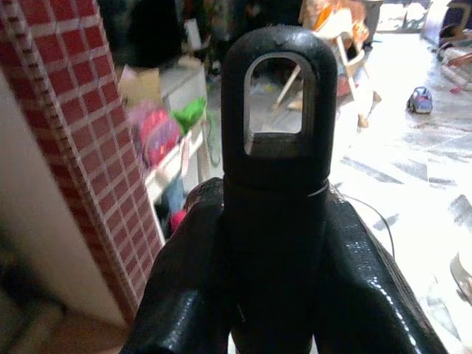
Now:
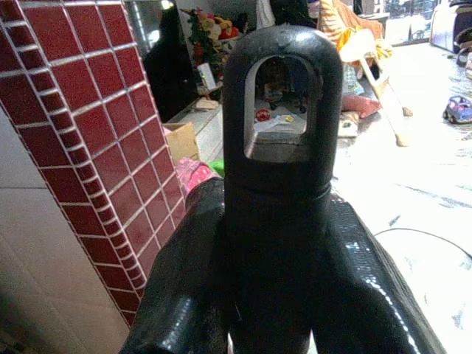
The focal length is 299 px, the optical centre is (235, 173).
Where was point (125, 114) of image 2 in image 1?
[75, 43]
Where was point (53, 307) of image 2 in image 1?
[14, 204]
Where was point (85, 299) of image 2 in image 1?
[40, 195]
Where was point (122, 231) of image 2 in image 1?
[66, 134]
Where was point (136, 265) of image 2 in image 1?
[77, 164]
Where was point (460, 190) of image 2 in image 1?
[397, 169]
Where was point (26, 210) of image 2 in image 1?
out of view
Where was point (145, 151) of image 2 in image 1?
[93, 78]
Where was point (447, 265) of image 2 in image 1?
hidden
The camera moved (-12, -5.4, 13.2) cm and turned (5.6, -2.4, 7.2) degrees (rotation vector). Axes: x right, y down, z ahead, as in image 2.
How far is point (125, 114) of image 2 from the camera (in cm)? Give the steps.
Same point in image 1: (75, 43)
Lens distortion: small
With the camera's turn undone = (75, 43) rotated by (-5.6, 2.4, -7.2) degrees = (83, 98)
Disparity in x = 83 - 125 = -42 px
Pixels from centre = 83 - 235 = -152 px
Depth = (focal length * move right - pixels from centre * move ahead) / disparity = (299 * (-12) - (-152) * 13.2) / (-42) = (-3588 - (-2006.4)) / (-42) = -1581.6 / (-42) = 37.7 cm
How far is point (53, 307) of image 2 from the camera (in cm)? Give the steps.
Same point in image 1: (14, 204)
Lens distortion: small
With the camera's turn undone = (14, 204) rotated by (-5.6, 2.4, -7.2) degrees = (36, 259)
Disparity in y = 259 - 307 = -48 px
Pixels from centre = 259 - 173 = 86 px
Depth = (focal length * move down - pixels from centre * move ahead) / disparity = (299 * (-5.4) - 86 * 13.2) / (-48) = (-1614.6 - 1135.2) / (-48) = -2749.8 / (-48) = 57.3 cm
